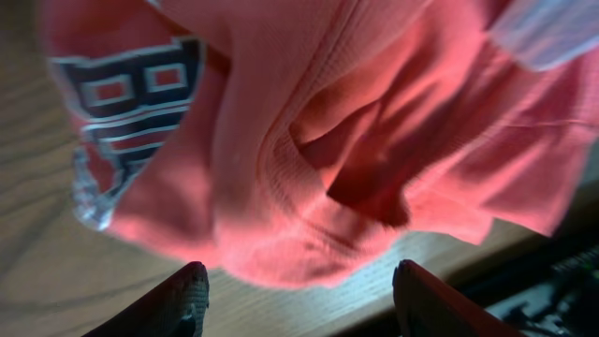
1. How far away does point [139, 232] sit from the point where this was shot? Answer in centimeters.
Roughly 12.4 centimetres
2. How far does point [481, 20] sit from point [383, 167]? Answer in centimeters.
Roughly 6.6 centimetres
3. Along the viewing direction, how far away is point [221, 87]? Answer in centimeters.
Roughly 11.6 centimetres
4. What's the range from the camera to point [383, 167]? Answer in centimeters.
Roughly 13.5 centimetres
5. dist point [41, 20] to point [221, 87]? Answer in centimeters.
Roughly 8.0 centimetres
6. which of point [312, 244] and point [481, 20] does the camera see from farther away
Point [312, 244]
